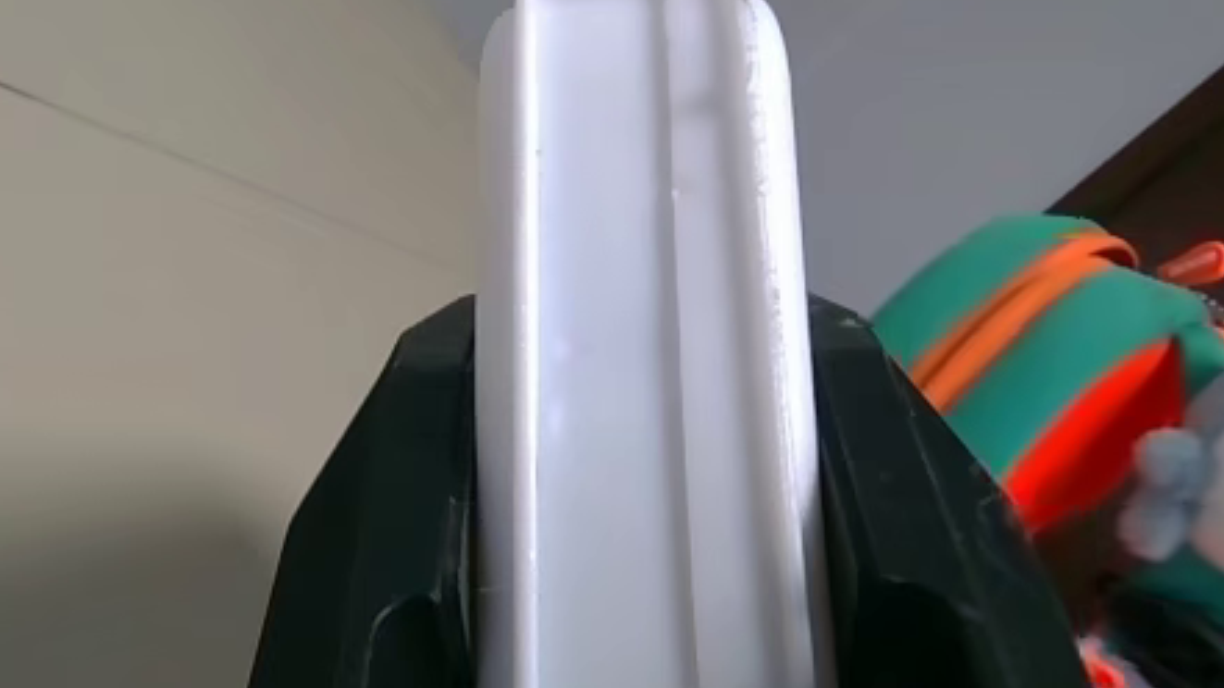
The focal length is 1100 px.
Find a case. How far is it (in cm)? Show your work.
Pixel: (631, 176)
Edges: (478, 380), (808, 358)
Apparent span = √((808 − 478)² + (380 − 358)²) = 331 px
Real span ≈ 2.7 cm
Depth = focal length × real span ÷ apparent span = 1100 × 2.7 ÷ 331 = 9.0 cm
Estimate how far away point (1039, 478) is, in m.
0.348
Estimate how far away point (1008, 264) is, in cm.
37.1
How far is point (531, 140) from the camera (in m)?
0.097
